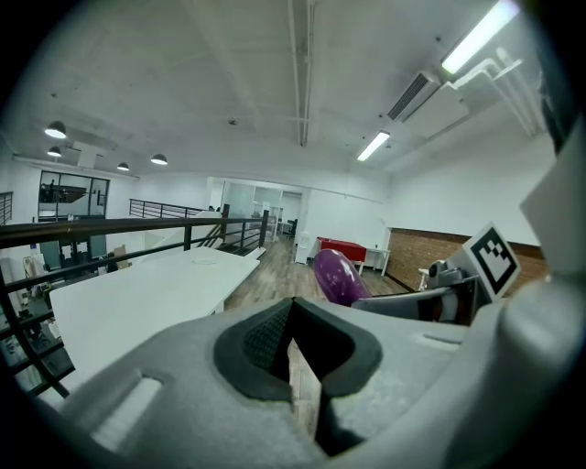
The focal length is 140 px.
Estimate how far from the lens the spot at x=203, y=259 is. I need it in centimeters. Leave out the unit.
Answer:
93
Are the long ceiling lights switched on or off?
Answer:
The long ceiling lights are switched on.
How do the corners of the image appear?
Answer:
Dark, with heavy vignetting.
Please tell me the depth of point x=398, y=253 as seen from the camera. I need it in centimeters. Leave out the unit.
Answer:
336
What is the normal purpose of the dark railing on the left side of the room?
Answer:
It is normally used to prevent people from falling over the edge.
